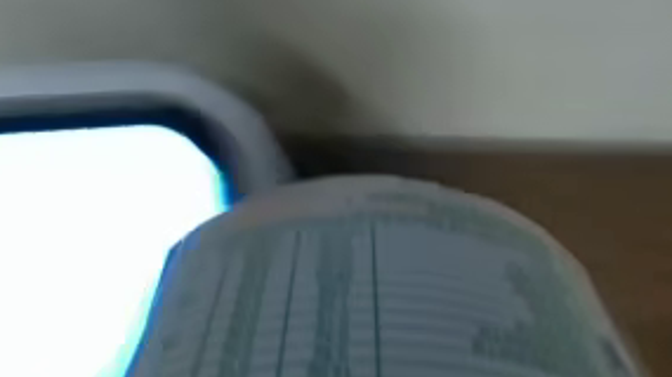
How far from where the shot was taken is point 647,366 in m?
0.234

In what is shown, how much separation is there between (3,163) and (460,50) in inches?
6.13

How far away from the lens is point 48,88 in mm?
143

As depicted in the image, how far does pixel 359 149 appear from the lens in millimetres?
257

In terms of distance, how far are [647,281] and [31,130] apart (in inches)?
7.75

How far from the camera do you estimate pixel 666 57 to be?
25.8 cm

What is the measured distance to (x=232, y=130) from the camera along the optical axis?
0.479ft

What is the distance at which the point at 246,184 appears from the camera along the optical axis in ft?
0.465

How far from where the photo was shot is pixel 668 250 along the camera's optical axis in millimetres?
257

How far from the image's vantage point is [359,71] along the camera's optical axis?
0.823ft

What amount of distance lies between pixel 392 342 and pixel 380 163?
192mm

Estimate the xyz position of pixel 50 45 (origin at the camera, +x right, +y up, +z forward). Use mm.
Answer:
(-86, 43, 235)

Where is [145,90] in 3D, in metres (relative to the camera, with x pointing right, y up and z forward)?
(-0.036, 0.018, 0.147)

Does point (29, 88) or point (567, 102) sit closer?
point (29, 88)

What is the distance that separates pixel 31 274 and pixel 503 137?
7.04 inches

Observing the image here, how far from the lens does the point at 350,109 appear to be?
0.842 feet

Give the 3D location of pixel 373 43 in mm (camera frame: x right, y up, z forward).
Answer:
(12, 46, 247)

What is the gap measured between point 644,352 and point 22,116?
7.59 inches

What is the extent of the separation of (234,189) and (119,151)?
0.072 ft
